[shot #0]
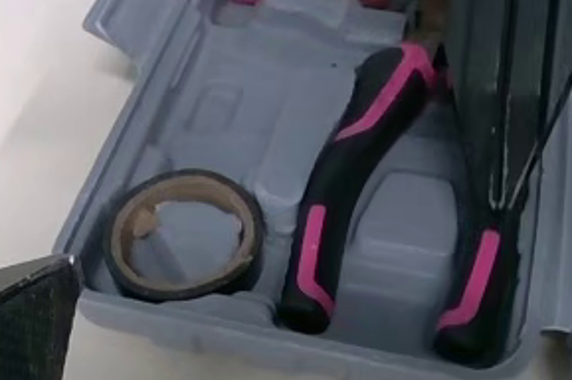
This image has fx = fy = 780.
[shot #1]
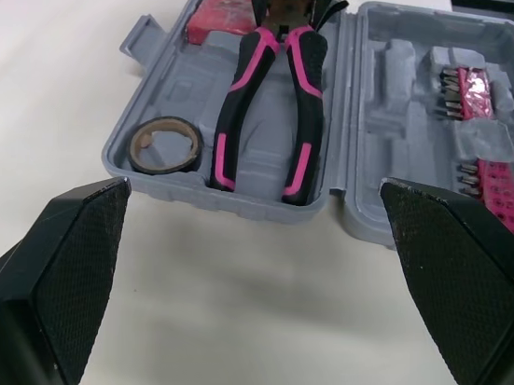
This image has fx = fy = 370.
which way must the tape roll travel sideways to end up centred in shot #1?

right

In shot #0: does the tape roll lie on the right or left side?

left

